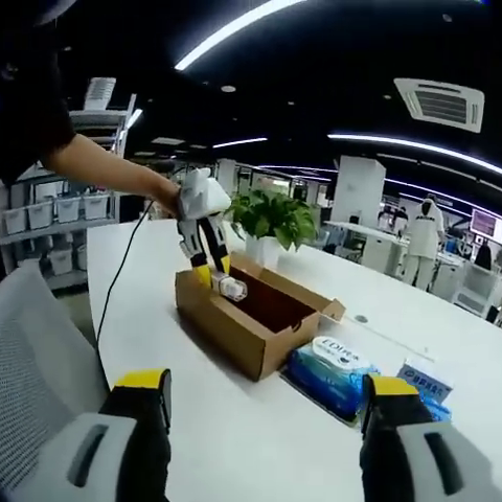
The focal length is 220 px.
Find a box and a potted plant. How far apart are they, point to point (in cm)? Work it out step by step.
Box: at (246, 340), depth ≈ 33.1 cm
Potted plant: at (275, 222), depth ≈ 79.2 cm
Gap across the image ≈ 29.3 cm
Depth gap = 79.2 - 33.1 = 46.1 cm
Total distance = √(gap across the image² + depth gap²) = √(29.3² + 46.1²) = 54.6 cm
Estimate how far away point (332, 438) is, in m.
0.235
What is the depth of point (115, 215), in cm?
174.1
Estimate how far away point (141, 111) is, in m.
2.844
